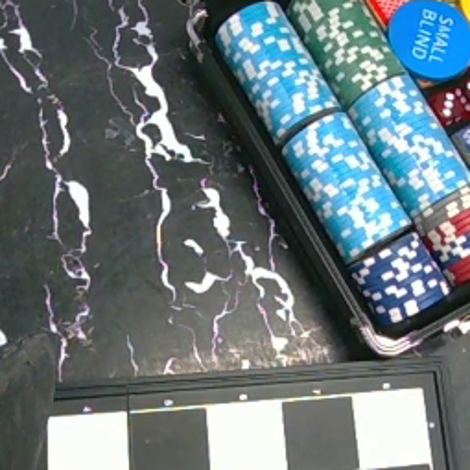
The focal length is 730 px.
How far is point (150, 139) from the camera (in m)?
0.40
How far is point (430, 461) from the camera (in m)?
0.35
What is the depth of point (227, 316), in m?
0.38
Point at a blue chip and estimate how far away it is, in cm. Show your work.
Location: (430, 34)
Opposite edges: (401, 7), (463, 70)
Apparent size = sqrt((463 - 401)^2 + (70 - 7)^2) = 88 px
Real size: about 4.9 cm
Depth = focal length * real size / apparent size = 730 * 4.9 / 88 = 40.6 cm
